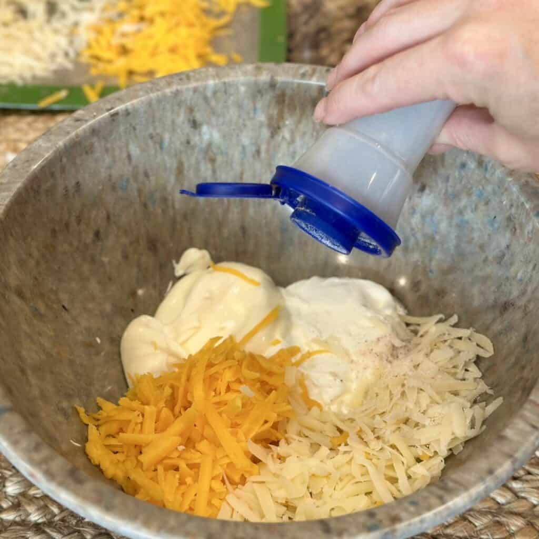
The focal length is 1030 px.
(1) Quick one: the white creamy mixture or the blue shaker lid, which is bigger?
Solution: I'd go with the white creamy mixture.
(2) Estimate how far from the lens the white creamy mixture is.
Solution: Roughly 481 millimeters.
